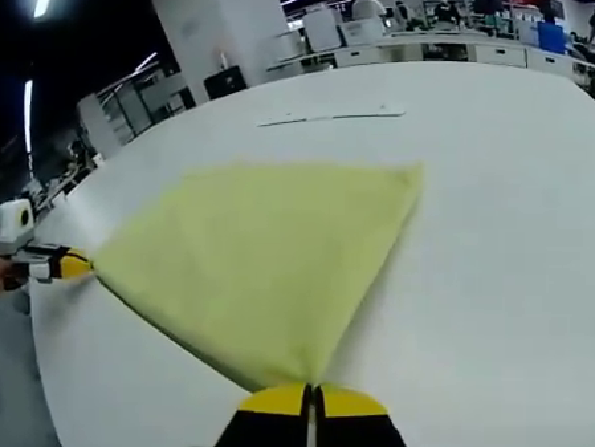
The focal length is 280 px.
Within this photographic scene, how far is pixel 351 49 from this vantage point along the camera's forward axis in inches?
78.37

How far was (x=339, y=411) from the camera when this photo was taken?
0.078 meters

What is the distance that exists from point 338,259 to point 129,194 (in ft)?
1.859

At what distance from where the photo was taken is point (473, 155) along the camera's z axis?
0.249 meters

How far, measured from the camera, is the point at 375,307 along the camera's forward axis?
15.2cm

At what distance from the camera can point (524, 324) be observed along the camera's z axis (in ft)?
0.356

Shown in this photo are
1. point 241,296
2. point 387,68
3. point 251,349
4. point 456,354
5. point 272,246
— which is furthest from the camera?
point 387,68

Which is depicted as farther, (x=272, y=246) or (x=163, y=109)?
(x=163, y=109)

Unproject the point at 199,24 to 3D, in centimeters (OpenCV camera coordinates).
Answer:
(-114.5, -236.2, 252.9)

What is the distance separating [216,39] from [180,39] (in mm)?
626

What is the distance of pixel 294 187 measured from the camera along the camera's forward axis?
0.264 meters

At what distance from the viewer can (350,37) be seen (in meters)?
1.962

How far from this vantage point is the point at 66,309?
0.274 metres

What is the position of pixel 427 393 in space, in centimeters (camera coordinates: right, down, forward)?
(6.1, 7.7, 10.2)

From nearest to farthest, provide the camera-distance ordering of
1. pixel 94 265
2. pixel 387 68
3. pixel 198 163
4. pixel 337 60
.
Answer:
pixel 94 265
pixel 198 163
pixel 387 68
pixel 337 60

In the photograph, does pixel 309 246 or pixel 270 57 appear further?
pixel 270 57

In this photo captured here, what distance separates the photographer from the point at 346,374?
0.125 metres

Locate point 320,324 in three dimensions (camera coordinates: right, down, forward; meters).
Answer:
(0.012, 0.053, 0.140)

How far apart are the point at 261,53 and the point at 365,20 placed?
135.7 centimetres

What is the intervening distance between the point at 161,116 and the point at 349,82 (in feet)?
19.533

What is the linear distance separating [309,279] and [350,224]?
52 millimetres

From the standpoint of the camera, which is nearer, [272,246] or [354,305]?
[354,305]

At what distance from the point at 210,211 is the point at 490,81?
61.6cm
